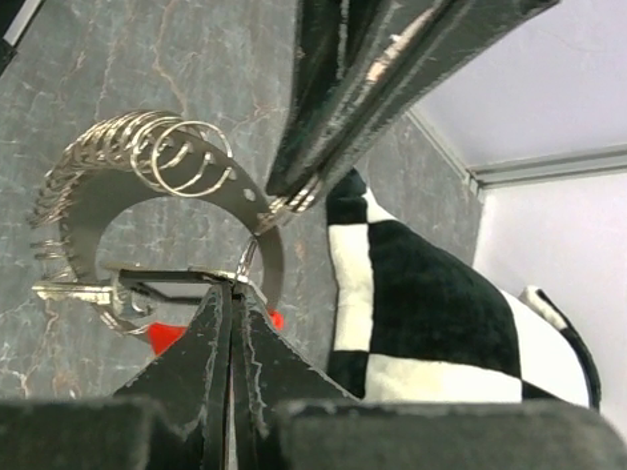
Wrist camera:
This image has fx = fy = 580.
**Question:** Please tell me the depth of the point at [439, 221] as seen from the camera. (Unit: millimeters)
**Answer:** Looking through the camera, the point at [439, 221] is about 849 mm away.

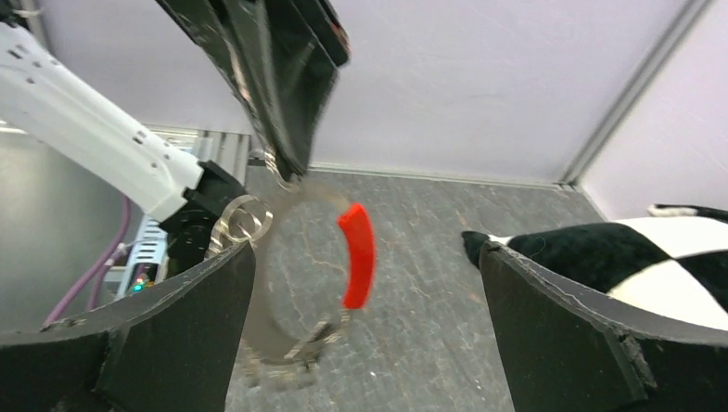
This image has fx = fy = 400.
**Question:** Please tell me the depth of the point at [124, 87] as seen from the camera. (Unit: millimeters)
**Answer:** Looking through the camera, the point at [124, 87] is about 653 mm away.

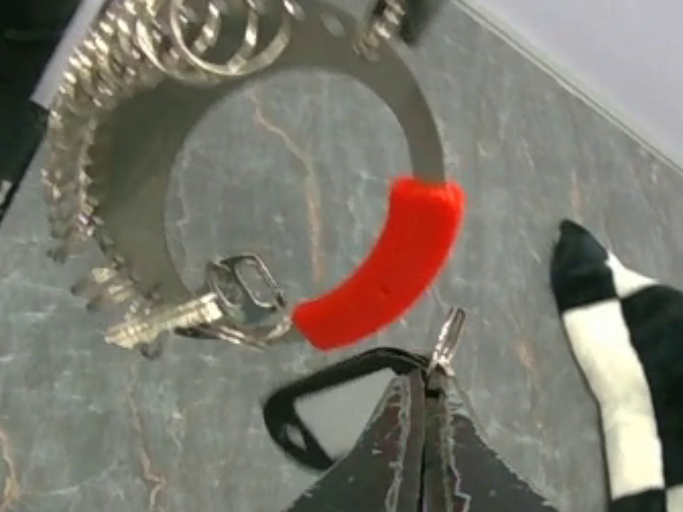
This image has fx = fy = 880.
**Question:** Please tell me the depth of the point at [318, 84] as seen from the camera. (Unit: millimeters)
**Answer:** Looking through the camera, the point at [318, 84] is about 580 mm away.

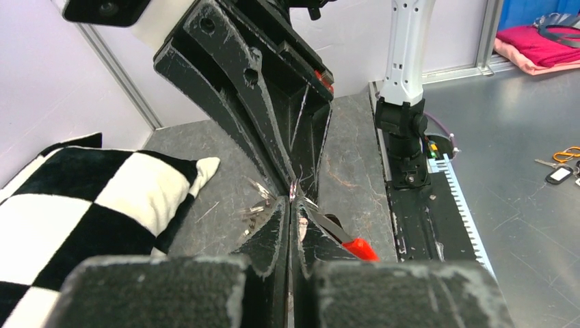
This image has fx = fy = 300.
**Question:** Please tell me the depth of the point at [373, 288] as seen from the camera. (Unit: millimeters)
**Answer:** Looking through the camera, the point at [373, 288] is about 31 mm away.

